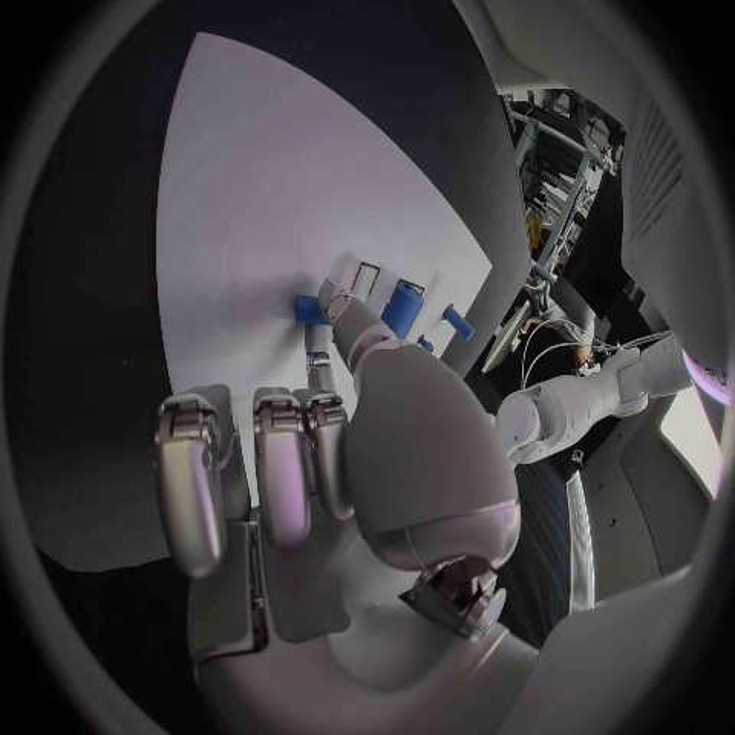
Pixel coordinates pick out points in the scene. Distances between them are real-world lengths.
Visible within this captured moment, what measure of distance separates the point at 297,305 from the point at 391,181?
9.2cm

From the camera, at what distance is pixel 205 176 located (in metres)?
0.059

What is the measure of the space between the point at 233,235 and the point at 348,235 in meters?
0.071

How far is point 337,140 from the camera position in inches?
3.30

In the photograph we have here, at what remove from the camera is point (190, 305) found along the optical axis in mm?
85

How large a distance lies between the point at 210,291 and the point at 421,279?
0.181 metres

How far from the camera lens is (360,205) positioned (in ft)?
0.381

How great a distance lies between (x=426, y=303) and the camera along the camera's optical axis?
0.223 meters

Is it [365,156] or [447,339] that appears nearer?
[365,156]

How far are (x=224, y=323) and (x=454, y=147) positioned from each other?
0.204 metres

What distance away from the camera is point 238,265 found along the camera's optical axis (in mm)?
93

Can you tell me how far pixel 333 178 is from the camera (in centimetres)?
9.6

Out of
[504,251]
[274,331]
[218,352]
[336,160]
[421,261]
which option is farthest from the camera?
[504,251]

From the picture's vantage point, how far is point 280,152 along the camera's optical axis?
73 millimetres

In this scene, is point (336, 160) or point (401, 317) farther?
point (401, 317)

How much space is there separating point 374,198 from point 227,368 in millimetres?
134

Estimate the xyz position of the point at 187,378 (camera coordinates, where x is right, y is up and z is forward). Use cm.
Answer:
(-11.3, -0.6, 10.3)

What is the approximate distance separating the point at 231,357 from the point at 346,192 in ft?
0.365

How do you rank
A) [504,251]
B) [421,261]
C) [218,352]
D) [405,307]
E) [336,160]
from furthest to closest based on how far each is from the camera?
[504,251]
[421,261]
[405,307]
[218,352]
[336,160]

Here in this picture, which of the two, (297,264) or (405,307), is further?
(405,307)

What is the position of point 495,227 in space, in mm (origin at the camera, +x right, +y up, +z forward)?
(192, 162, 234)

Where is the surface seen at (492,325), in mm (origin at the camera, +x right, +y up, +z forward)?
(396, 101, 547)

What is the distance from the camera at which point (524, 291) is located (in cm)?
138.1
